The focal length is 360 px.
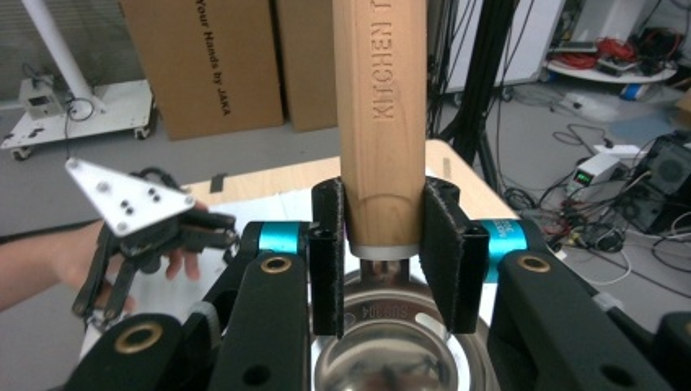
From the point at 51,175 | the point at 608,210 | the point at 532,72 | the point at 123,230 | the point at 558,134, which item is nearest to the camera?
the point at 123,230

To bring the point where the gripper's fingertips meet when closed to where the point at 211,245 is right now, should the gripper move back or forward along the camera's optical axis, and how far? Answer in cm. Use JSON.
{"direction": "forward", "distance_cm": 23.6}

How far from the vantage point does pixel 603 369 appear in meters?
0.045

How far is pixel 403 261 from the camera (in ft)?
0.355

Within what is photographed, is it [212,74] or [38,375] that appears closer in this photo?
[38,375]

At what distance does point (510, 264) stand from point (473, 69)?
1.349 meters

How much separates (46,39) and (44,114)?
418 mm

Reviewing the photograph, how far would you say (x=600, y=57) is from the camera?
2.336 metres

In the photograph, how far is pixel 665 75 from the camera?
88.32 inches

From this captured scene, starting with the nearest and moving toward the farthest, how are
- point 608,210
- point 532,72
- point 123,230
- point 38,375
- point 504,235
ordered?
point 504,235
point 123,230
point 38,375
point 608,210
point 532,72

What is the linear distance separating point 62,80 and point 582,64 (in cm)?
331.7

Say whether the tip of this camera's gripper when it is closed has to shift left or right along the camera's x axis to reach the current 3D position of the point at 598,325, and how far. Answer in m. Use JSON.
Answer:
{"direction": "right", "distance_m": 0.028}

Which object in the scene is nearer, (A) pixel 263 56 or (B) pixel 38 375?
(B) pixel 38 375

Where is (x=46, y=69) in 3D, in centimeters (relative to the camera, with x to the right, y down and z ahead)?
(-184.4, -77.7, 217.2)

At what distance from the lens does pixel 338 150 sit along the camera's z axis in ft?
6.146

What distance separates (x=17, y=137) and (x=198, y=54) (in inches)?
42.18

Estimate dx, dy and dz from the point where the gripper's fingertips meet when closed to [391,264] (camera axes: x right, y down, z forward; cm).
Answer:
(0.5, 1.4, -0.6)

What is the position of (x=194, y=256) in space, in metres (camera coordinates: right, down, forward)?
(-0.160, 0.065, 0.375)

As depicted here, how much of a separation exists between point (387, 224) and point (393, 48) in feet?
0.157

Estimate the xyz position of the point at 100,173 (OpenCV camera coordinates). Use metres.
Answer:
(-0.191, -0.017, 0.275)

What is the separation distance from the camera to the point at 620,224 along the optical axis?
139.1 cm

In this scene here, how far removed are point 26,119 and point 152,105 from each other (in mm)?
645

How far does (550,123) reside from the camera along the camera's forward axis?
2.061 meters

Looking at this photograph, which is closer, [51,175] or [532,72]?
[51,175]

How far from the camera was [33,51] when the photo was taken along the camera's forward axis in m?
2.102

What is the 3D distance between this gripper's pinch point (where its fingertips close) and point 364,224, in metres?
0.011

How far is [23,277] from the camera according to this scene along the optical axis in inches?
13.43
